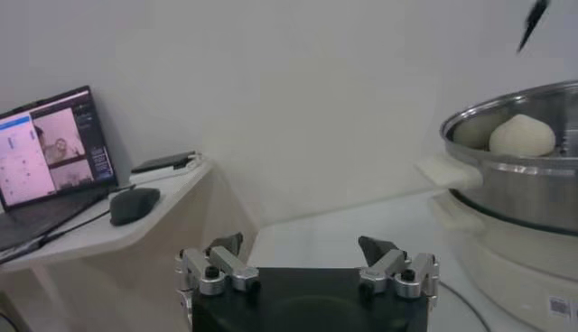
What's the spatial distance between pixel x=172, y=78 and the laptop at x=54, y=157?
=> 37.6 cm
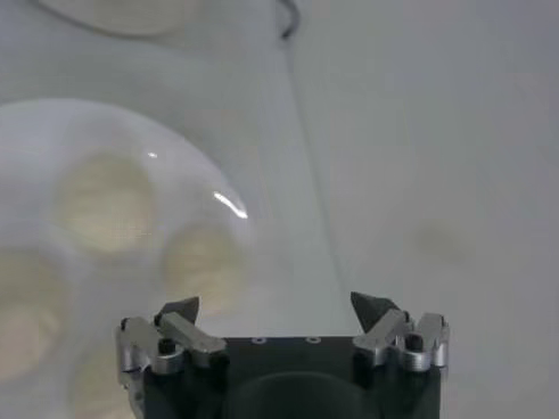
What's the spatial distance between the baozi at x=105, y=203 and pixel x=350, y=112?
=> 34.4 cm
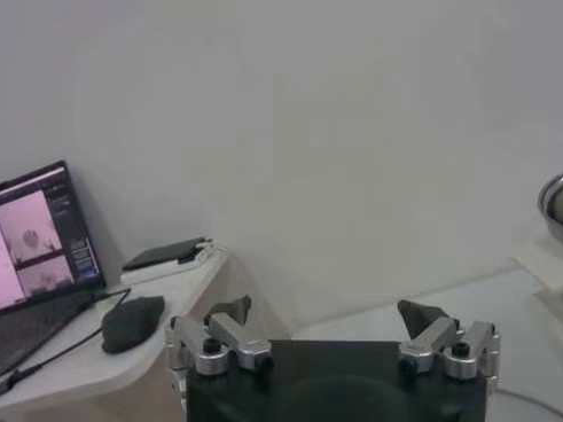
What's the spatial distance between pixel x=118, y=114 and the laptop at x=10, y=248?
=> 34.9 cm
